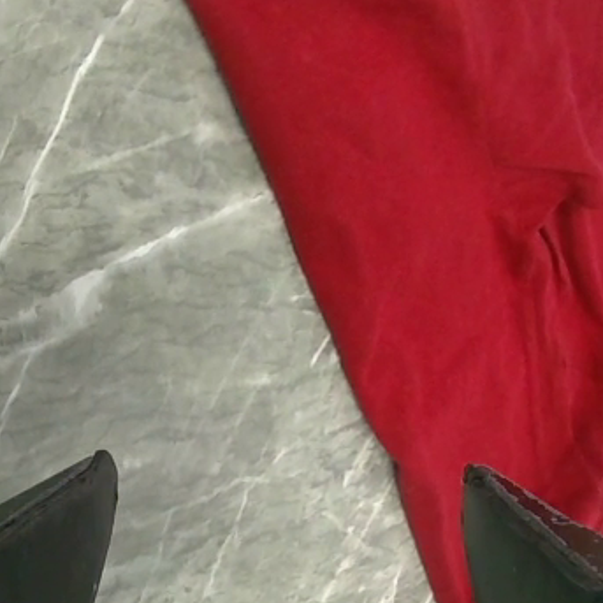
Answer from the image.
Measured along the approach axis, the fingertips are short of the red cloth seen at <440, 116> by 0.181 meters.
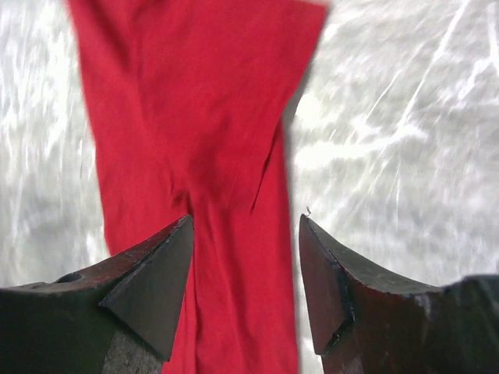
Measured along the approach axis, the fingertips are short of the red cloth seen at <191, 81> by 0.179 meters.
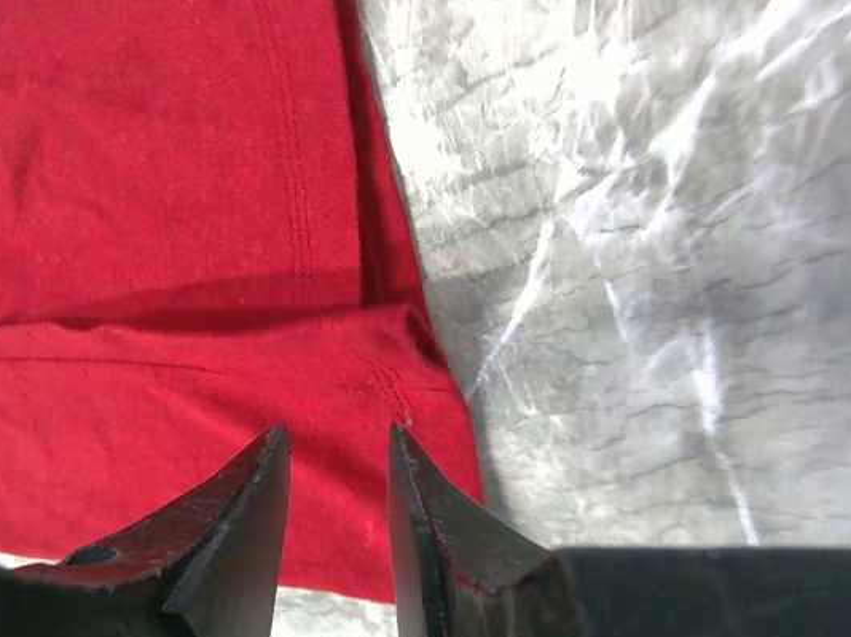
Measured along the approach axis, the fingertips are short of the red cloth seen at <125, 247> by 0.087 meters.
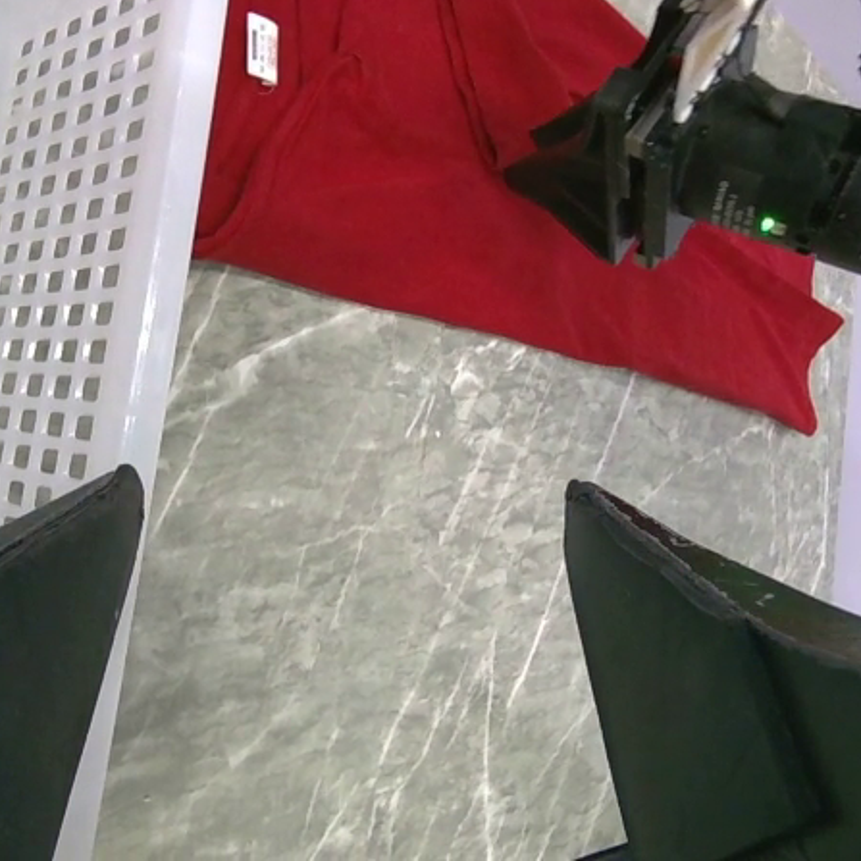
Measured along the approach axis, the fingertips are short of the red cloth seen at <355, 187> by 0.226 meters.
